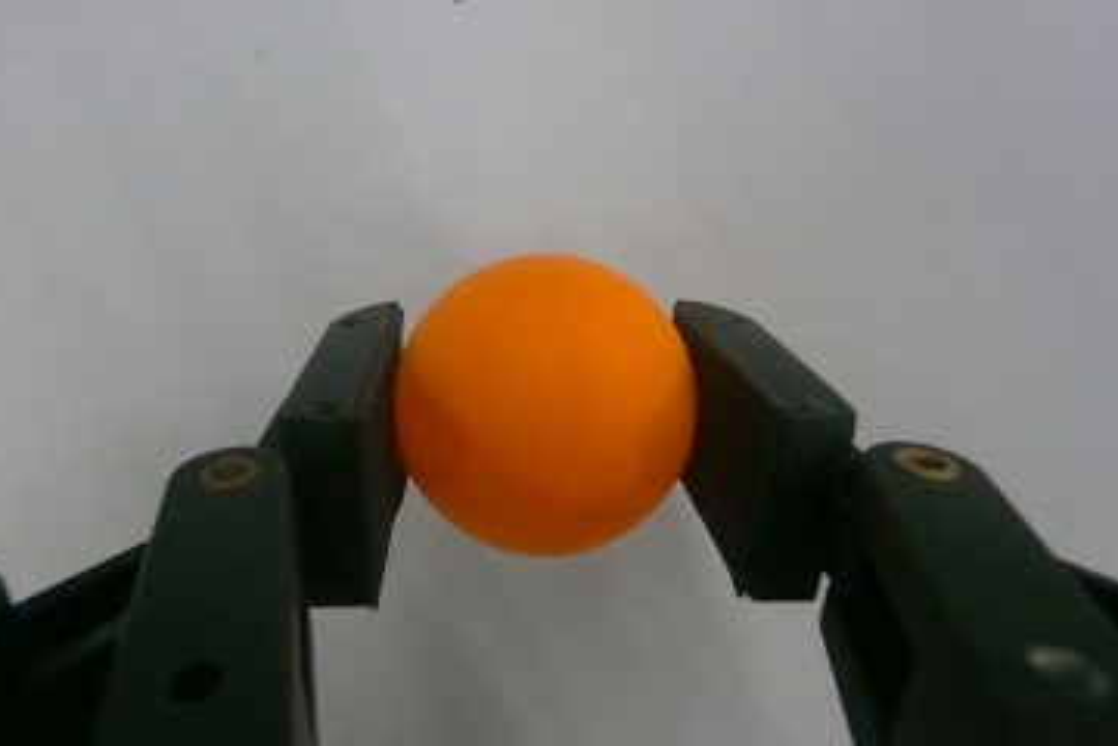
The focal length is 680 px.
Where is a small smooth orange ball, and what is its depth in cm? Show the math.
Position in the image: (541, 383)
Edges: (545, 256), (545, 554)
Span in pixels = 554 − 256 = 298 px
Real span ≈ 4.2 cm
Distance from the camera = focal length × real span ÷ span in pixels = 680 × 4.2 ÷ 298 = 9.6 cm
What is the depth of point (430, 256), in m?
0.15
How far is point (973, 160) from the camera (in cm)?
14.0
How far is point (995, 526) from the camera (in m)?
0.06
